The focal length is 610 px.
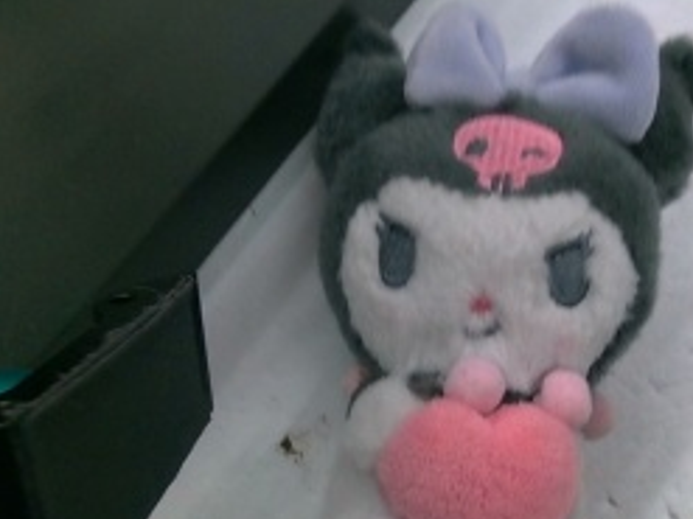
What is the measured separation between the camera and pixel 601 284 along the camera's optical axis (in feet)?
0.308

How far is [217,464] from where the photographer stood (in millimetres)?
142

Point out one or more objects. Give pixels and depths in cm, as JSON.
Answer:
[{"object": "small plush toy", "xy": [486, 298], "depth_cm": 9.5}]

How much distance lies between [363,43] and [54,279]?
0.302ft

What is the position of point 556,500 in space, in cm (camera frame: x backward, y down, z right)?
(-8.5, 3.5, 3.1)

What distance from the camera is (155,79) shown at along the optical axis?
0.552 ft

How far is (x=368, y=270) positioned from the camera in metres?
0.103

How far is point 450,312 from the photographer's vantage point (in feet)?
0.316

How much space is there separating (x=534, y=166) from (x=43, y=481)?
0.079m

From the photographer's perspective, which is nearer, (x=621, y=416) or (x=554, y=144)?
(x=554, y=144)

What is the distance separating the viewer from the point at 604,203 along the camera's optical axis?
9.5 cm

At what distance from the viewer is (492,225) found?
9.5 centimetres

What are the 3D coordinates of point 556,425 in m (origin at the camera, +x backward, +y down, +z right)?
(-0.089, 0.025, 0.032)

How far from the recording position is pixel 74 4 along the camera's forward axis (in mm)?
177

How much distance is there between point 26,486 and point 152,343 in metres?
0.027

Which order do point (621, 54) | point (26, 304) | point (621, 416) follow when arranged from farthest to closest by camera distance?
1. point (26, 304)
2. point (621, 416)
3. point (621, 54)

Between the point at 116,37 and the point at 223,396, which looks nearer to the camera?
the point at 223,396

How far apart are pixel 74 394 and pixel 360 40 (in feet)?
0.341
